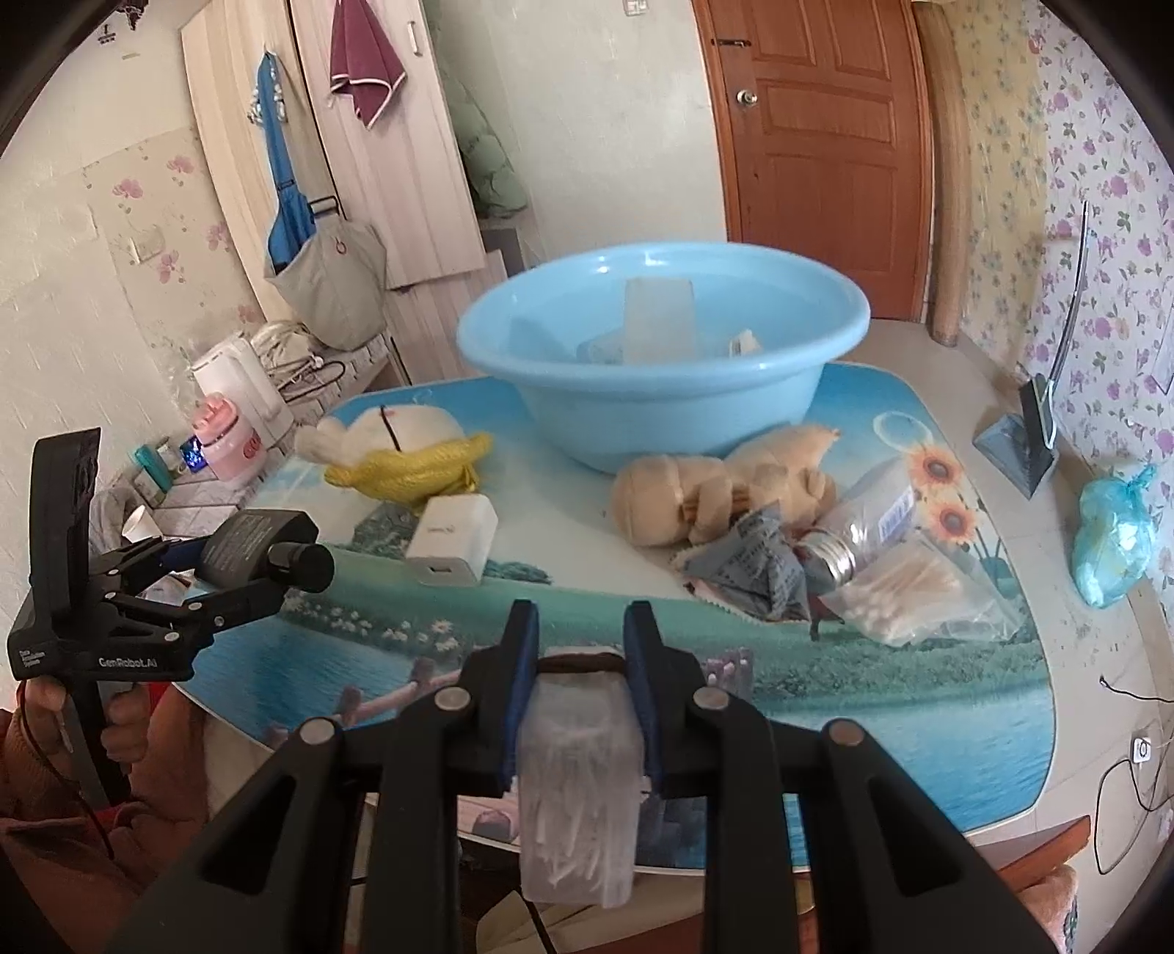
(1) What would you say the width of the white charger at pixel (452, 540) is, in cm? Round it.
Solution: Maybe 4 cm.
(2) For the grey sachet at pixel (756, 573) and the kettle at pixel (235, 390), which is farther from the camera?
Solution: The kettle is deeper.
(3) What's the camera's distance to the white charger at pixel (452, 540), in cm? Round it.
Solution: Depth: 22 cm.
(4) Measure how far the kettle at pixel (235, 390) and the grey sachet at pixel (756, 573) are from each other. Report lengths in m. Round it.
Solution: Roughly 0.80 m.
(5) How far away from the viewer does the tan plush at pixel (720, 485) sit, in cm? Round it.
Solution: Around 19 cm.
